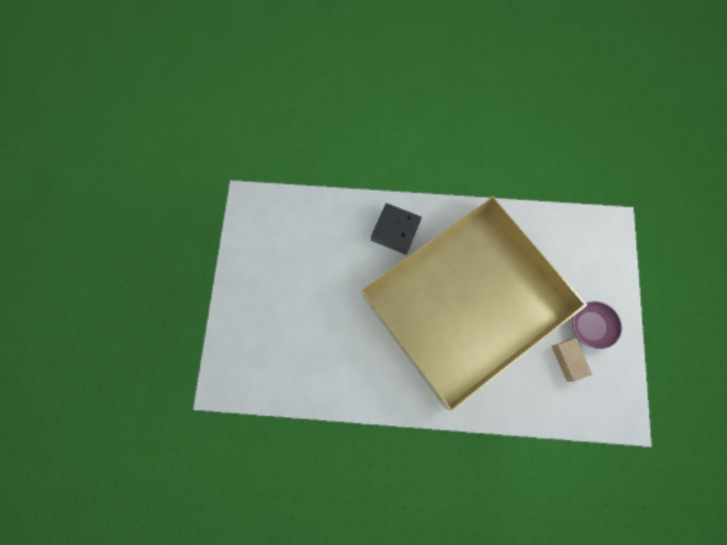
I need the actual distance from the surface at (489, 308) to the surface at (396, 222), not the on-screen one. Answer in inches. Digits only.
10.8

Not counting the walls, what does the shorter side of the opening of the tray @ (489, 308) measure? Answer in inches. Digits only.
11.3

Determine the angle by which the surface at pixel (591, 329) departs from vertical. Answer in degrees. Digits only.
89

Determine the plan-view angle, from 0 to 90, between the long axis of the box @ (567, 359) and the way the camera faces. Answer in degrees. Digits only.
17

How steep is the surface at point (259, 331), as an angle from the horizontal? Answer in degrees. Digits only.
0

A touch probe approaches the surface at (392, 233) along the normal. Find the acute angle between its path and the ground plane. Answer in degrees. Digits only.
90

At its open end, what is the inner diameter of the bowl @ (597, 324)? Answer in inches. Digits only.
3.8

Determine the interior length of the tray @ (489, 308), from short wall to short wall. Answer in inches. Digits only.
13.5

